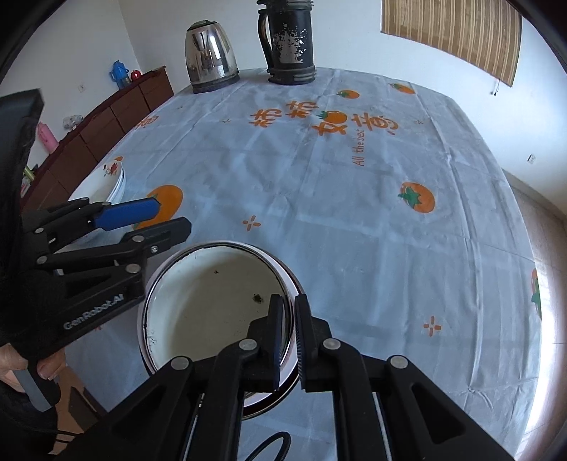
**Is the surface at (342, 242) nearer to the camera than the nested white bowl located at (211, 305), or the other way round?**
nested white bowl located at (211, 305)

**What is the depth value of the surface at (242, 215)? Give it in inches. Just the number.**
10.0

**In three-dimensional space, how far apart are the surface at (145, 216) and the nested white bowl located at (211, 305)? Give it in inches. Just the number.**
3.6

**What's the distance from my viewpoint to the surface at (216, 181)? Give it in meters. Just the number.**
0.292

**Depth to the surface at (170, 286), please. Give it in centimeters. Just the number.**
13.9

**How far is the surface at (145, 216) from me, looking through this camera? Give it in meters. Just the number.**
0.157

